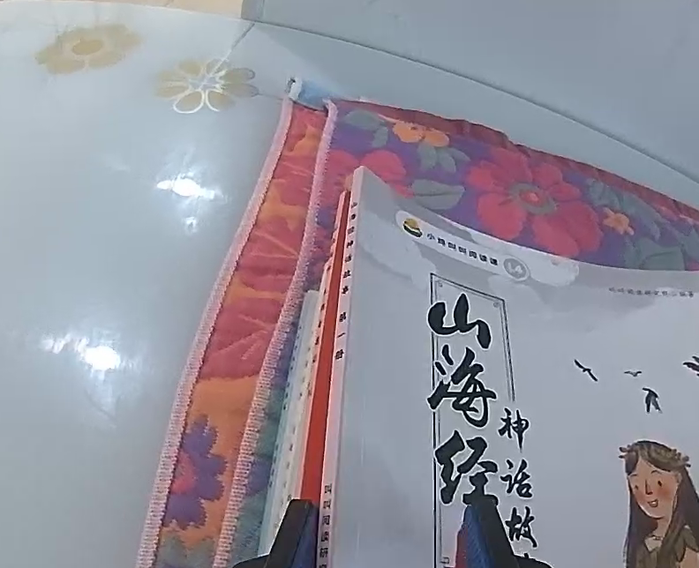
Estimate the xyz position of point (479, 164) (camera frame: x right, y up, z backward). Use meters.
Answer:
(0.084, 0.081, -0.346)

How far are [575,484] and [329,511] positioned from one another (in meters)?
0.08

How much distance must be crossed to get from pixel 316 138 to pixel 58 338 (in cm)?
18.8

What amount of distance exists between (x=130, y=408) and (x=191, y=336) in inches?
1.67

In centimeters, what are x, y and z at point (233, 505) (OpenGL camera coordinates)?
(-4.4, -8.0, -18.5)

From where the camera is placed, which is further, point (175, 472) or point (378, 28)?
point (378, 28)

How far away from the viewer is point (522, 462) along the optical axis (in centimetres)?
14.8

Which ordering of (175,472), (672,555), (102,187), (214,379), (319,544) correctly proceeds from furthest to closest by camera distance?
(102,187)
(214,379)
(175,472)
(672,555)
(319,544)

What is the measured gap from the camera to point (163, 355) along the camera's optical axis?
8.71 inches

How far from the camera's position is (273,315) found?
24.0 cm

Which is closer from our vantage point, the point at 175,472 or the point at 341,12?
the point at 175,472

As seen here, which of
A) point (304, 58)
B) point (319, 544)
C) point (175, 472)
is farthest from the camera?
point (304, 58)

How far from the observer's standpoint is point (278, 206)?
0.930 ft

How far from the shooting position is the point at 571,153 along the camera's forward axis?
40.8 cm

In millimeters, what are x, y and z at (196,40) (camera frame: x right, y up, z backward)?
(-124, 201, -397)

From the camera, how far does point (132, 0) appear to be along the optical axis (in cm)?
188.9

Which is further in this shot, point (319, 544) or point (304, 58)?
point (304, 58)

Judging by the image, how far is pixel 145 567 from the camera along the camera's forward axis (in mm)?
165

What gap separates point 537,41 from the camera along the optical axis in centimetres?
40.7

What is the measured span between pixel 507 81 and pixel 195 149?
0.28 metres

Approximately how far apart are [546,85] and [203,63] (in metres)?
0.28

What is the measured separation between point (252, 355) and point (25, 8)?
45.0cm

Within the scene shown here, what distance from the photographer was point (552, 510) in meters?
0.14
